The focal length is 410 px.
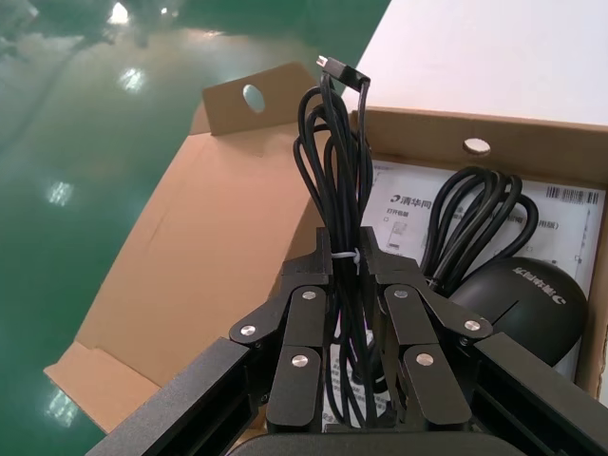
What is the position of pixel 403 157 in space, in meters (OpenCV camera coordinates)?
(0.087, -0.062, 0.359)

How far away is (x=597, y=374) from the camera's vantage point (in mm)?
198

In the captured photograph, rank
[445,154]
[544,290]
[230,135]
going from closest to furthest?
1. [544,290]
2. [445,154]
3. [230,135]

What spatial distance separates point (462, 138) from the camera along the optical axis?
0.303 metres

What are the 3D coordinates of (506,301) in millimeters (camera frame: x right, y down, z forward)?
(116, 42, 232)

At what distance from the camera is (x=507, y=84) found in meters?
0.353

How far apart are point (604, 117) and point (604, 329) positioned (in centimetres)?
18.5

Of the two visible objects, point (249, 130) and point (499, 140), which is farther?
point (249, 130)

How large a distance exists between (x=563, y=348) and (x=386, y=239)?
0.145m

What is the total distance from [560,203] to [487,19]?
21.3cm

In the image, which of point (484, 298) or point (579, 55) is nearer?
point (484, 298)

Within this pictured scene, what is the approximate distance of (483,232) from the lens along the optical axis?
28.1 centimetres

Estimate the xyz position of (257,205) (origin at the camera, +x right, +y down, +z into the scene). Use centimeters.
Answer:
(-4.2, -2.0, 38.1)

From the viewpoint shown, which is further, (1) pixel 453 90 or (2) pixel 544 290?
(1) pixel 453 90

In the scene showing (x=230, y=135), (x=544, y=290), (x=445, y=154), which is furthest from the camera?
(x=230, y=135)

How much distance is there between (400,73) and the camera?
0.407 m

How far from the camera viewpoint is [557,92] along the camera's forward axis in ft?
1.085

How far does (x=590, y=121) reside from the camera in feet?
1.013

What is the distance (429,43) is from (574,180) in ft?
0.677

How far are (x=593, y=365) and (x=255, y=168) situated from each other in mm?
310

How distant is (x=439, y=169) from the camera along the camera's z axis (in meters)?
0.341

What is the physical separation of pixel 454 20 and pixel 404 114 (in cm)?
17.6

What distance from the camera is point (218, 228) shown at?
39.2cm
